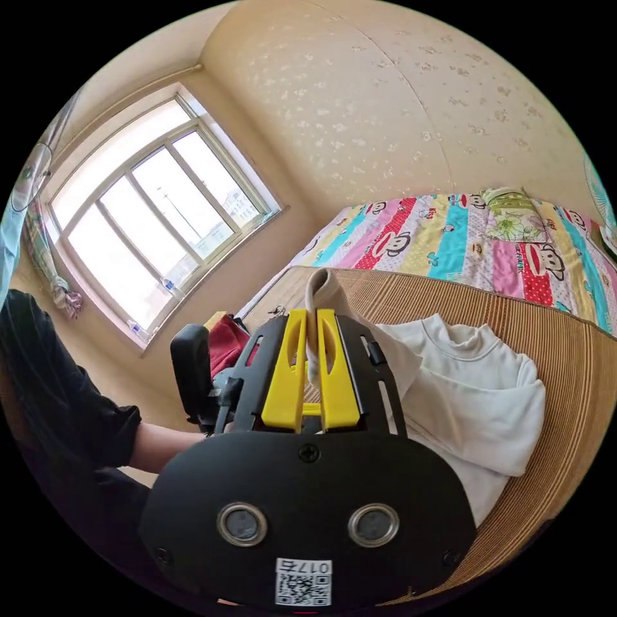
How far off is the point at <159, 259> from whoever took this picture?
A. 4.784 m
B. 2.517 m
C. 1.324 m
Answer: C
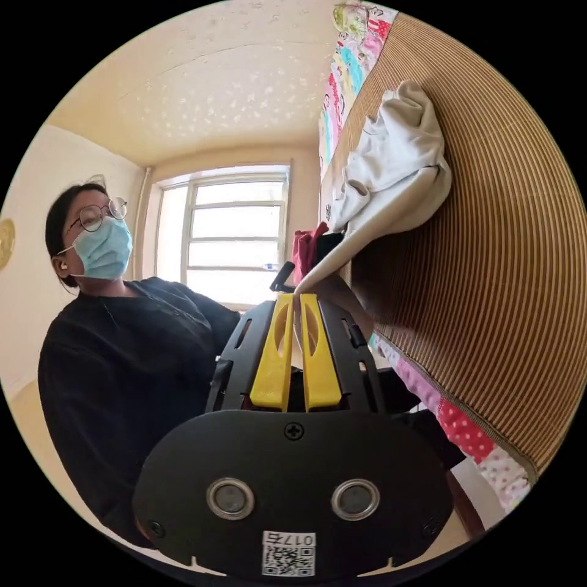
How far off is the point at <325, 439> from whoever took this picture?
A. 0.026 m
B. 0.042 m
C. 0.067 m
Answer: B
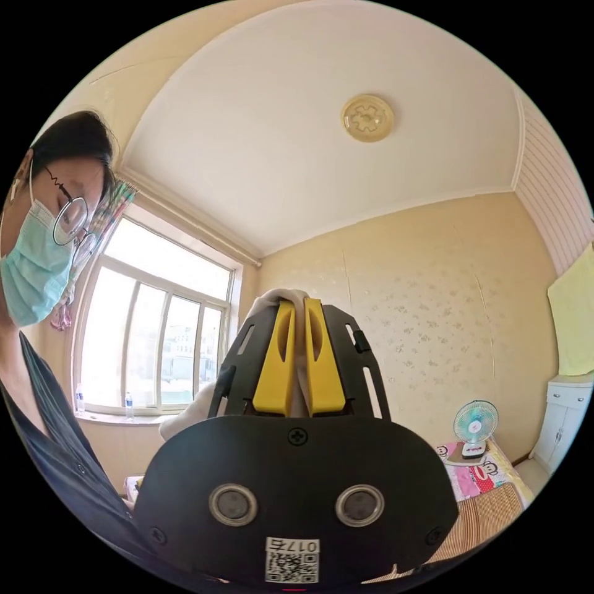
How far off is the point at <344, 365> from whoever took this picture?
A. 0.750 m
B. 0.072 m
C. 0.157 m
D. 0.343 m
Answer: B
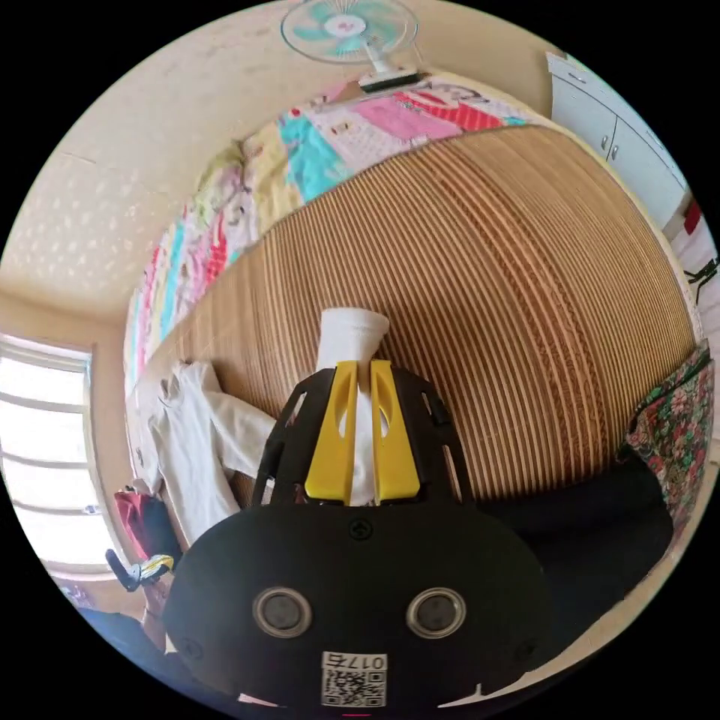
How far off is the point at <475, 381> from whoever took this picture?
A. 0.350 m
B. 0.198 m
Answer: B
